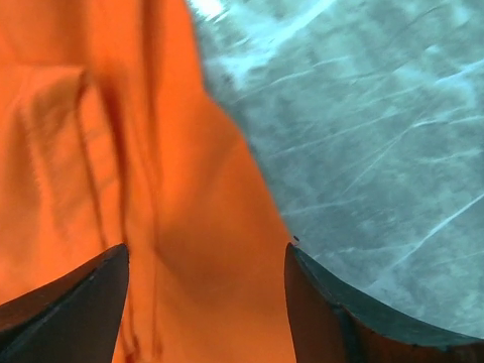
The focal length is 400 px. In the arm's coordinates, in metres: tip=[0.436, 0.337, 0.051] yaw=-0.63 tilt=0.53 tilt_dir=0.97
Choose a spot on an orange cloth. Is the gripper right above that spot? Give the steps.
Orange cloth: at (56, 132)
Spot straight below the gripper: (207, 230)
Gap right in the picture ≈ -0.057 m
Gap up in the picture ≈ 0.043 m
Picture right, in the arm's axes = (cos(yaw), sin(yaw)) = (cos(-0.63), sin(-0.63)) = (0.808, -0.589)
Picture up, in the arm's axes = (-sin(yaw), cos(yaw)) = (0.589, 0.808)
Move = gap right · picture right + gap up · picture up = -0.057 · (0.808, -0.589) + 0.043 · (0.589, 0.808) = (-0.021, 0.068) m
Goal = tip + move = (0.436, 0.337) + (-0.021, 0.068) = (0.415, 0.405) m
Length of the move = √((-0.021)² + 0.068²) = 0.071 m
Lined up (within 0.02 m)? 0.071 ≥ 0.02, so no
